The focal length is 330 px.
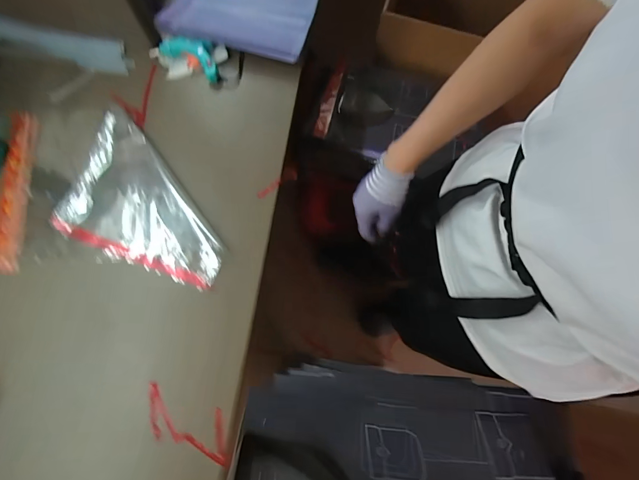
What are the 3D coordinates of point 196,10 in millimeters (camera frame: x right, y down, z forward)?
(-261, -487, 708)

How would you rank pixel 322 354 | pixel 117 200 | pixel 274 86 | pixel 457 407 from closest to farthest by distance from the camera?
pixel 457 407 → pixel 117 200 → pixel 274 86 → pixel 322 354

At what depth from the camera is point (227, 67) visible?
26.74 inches

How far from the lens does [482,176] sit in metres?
0.41

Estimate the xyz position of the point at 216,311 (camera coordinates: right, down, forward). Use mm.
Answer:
(-173, 121, 562)

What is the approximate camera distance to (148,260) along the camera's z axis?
22.26 inches

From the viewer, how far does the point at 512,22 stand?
353 mm

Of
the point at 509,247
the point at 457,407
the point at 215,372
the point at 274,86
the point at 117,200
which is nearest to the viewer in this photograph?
the point at 509,247

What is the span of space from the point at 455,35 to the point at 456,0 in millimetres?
522

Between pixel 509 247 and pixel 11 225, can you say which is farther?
pixel 11 225

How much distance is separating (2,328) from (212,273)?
342 millimetres

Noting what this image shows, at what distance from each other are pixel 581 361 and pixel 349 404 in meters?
0.29

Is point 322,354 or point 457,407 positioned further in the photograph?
point 322,354

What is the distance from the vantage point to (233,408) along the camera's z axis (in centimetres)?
51.8

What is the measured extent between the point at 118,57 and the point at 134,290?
19.57 inches

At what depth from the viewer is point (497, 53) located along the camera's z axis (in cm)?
36.8

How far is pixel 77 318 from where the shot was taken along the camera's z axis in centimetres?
54.6

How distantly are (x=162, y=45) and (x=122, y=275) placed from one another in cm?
47.2

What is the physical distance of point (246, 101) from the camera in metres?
0.68

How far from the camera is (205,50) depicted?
0.66m

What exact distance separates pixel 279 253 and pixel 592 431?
904 mm

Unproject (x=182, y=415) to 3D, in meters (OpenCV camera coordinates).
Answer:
(-0.207, 0.265, 0.503)
